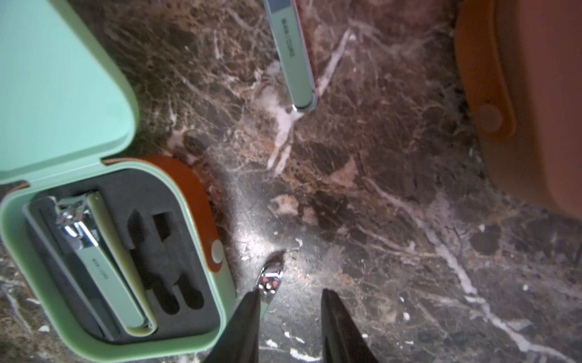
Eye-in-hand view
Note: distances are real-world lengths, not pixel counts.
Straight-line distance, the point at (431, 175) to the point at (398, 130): 29 millimetres.
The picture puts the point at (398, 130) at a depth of 101 millimetres.
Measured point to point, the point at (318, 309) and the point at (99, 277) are 127 millimetres apart.
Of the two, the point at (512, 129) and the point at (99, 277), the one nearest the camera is the point at (512, 129).
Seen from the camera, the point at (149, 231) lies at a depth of 111 millimetres.
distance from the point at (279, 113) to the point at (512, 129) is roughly 95 millimetres
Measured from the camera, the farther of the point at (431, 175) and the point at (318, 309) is the point at (318, 309).
